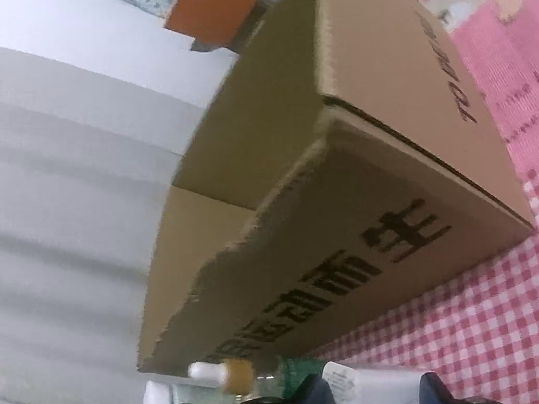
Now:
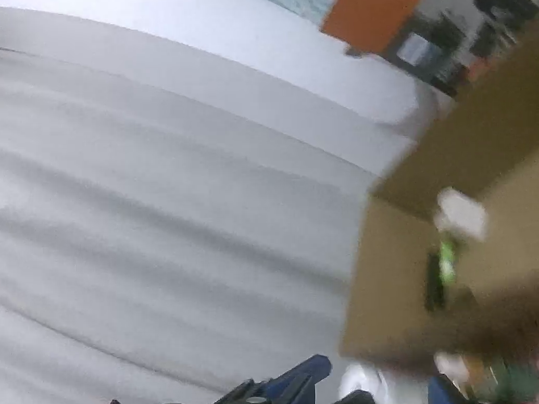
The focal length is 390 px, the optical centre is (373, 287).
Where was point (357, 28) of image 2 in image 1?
[203, 20]
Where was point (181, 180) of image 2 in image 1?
[47, 203]
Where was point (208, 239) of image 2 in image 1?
[77, 261]
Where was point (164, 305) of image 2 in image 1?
[45, 337]
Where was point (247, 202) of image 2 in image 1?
[112, 216]
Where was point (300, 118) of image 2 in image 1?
[159, 122]
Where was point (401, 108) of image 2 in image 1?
hidden
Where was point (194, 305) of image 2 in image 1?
[73, 332]
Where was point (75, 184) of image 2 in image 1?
out of view
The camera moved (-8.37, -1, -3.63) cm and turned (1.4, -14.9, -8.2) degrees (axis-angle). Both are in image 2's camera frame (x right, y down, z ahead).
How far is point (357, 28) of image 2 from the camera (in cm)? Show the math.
In image 1: (203, 20)
Lens distortion: too large to triangulate
Depth ≈ 91.7 cm
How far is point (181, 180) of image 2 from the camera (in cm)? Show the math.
In image 1: (47, 203)
Lens distortion: too large to triangulate
Depth ≈ 120.5 cm
